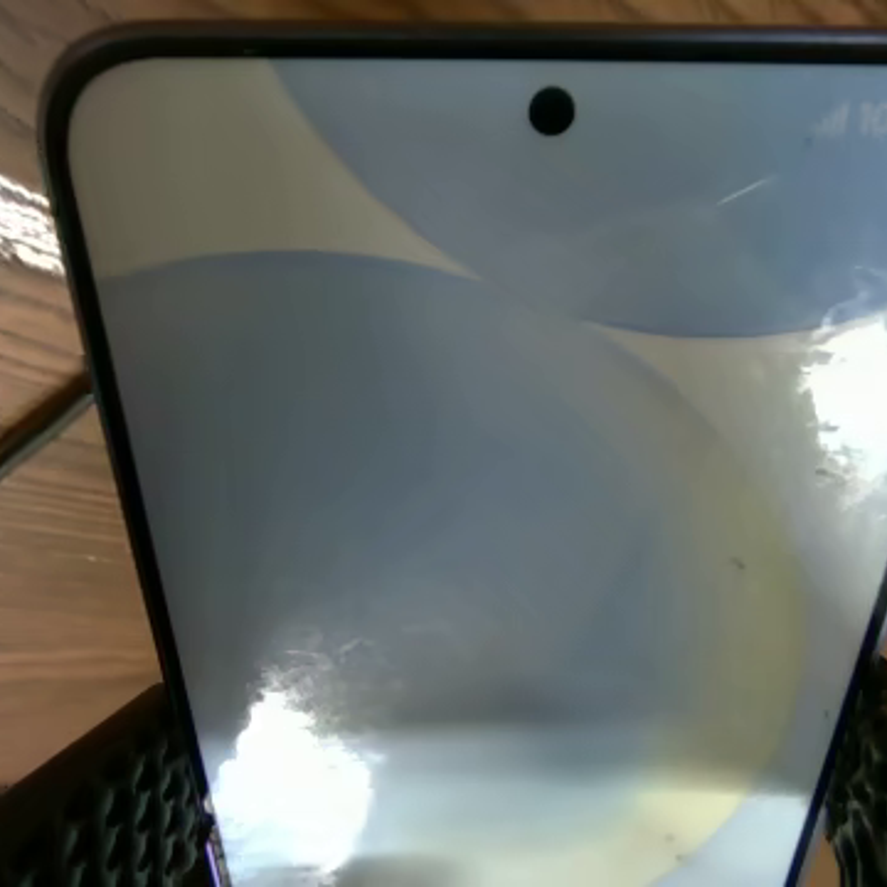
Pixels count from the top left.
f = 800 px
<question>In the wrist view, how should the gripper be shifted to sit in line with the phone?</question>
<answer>0.5 centimetres right and 4.0 centimetres up</answer>
